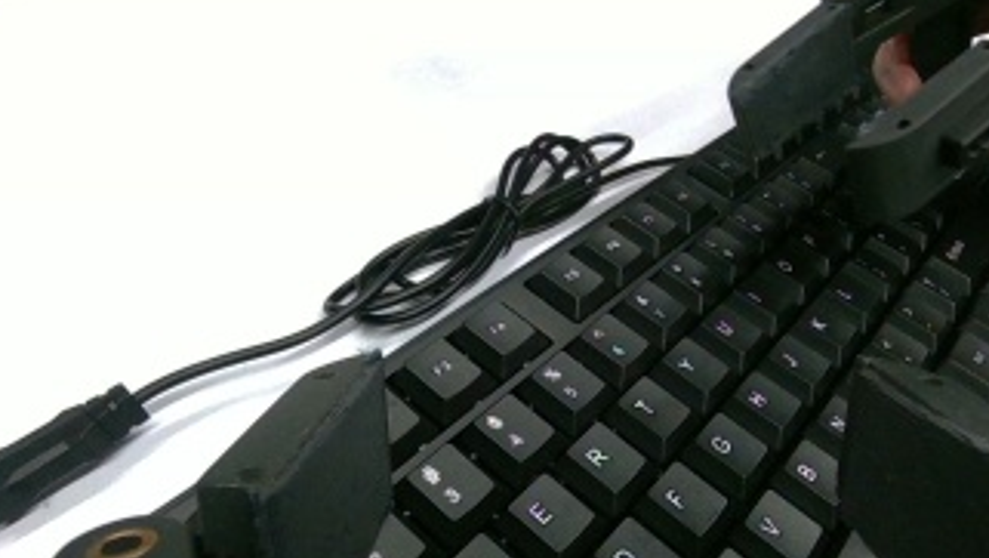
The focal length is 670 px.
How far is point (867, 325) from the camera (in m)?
0.196
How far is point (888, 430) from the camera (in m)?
0.087
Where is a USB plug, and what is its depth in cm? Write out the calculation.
Pixel: (29, 470)
Opposite edges: (7, 449), (35, 500)
Apparent size = √((35 - 7)² + (500 - 449)²) = 58 px
Real size ≈ 1.2 cm
Distance = focal length × real size / apparent size = 670 × 1.2 / 58 = 13.9 cm
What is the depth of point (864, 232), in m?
0.227
